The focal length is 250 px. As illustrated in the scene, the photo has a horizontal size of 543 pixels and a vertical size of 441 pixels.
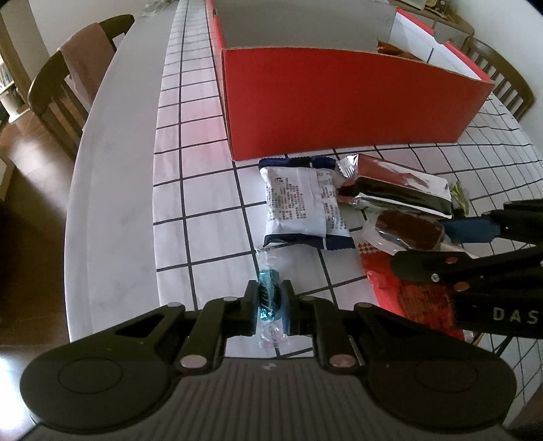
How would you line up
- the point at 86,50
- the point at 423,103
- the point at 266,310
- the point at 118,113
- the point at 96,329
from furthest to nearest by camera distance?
the point at 86,50 > the point at 118,113 > the point at 423,103 > the point at 96,329 > the point at 266,310

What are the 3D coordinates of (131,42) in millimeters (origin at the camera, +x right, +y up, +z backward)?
(-286, 384, -367)

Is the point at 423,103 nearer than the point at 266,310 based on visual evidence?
No

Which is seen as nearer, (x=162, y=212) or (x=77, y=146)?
(x=162, y=212)

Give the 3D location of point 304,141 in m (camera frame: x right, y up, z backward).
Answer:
(0.031, 0.073, -0.211)

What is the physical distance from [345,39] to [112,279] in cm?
42.4

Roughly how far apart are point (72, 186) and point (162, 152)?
0.110 metres

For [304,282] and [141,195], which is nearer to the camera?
[304,282]

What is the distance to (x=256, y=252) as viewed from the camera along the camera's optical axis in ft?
0.602

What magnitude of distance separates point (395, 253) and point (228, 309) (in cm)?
10.9

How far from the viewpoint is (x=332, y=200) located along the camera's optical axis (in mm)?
182

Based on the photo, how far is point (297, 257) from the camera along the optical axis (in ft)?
0.599

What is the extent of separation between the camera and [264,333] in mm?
159

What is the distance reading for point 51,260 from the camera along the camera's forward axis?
94.7 centimetres

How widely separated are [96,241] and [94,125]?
6.78 inches

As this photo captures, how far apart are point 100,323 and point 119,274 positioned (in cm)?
4.3

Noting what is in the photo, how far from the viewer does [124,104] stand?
10.35 inches

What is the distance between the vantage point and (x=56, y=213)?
1.056 meters

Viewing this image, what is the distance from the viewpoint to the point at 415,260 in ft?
0.425

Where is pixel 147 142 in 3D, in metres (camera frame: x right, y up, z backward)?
(-0.125, 0.086, -0.231)

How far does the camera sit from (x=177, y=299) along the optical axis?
166 millimetres

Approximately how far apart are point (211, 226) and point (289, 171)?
0.244 ft

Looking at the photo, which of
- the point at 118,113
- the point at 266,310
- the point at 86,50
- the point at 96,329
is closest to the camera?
the point at 266,310
